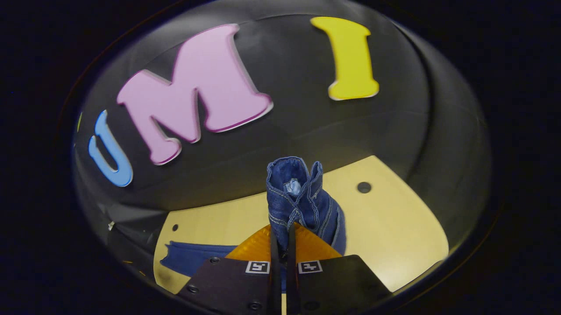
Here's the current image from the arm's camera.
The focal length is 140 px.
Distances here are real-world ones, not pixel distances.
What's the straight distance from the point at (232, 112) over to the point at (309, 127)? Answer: about 19.8 centimeters
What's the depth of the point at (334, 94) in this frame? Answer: about 29.3 centimeters
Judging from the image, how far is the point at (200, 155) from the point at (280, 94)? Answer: about 27.8 centimeters
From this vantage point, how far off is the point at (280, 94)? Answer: about 27.8 centimeters
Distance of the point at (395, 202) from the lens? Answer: about 19.7 centimeters
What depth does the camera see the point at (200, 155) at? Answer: about 34.7 centimeters
